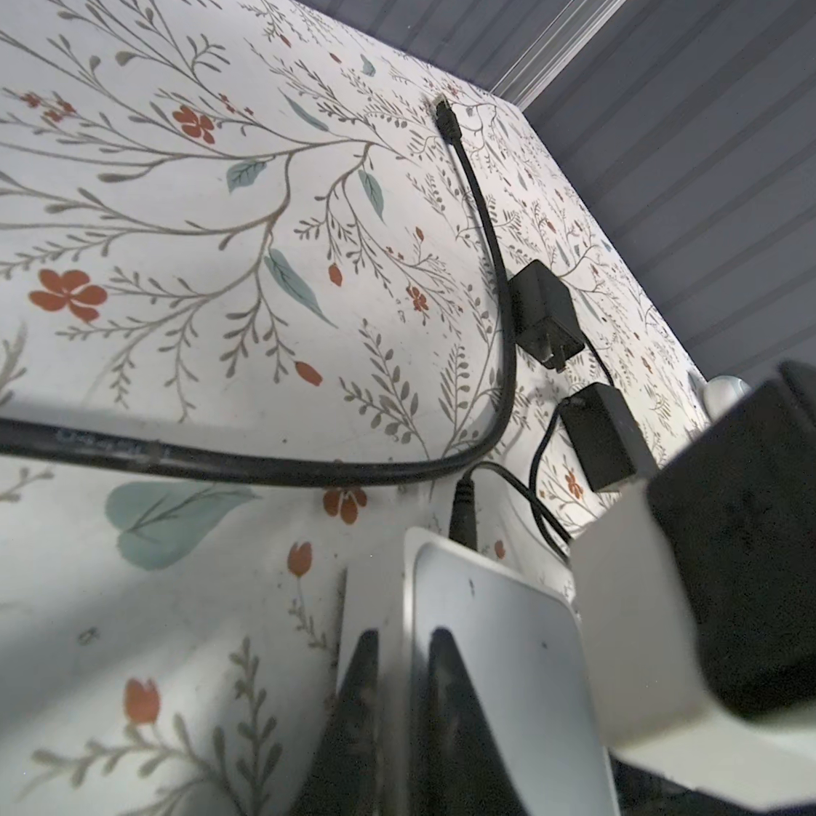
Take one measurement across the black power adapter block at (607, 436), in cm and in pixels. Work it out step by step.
Real span ≈ 3.5 cm
Edge pixels: (576, 452), (636, 423)
Apparent span = sqrt((636 - 576)^2 + (452 - 423)^2) = 67 px
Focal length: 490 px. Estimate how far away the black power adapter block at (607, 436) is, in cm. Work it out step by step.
Depth = focal length * real span / apparent span = 490 * 3.5 / 67 = 25.6 cm
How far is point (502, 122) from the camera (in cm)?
53.2
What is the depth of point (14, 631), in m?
0.08
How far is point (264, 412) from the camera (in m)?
0.14
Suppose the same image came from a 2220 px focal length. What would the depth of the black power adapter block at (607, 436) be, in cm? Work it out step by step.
Depth = focal length * real span / apparent span = 2220 * 3.5 / 67 = 116.0 cm
